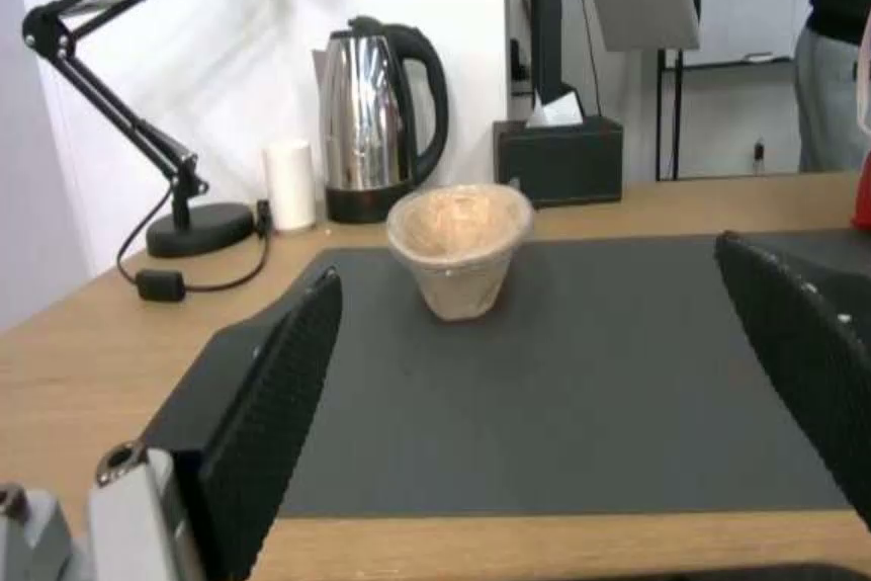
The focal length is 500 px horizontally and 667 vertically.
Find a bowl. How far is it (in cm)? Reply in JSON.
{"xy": [456, 235], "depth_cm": 57.3}
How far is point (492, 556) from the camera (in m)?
0.24
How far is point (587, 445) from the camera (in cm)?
31.3
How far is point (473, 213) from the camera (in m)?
0.58
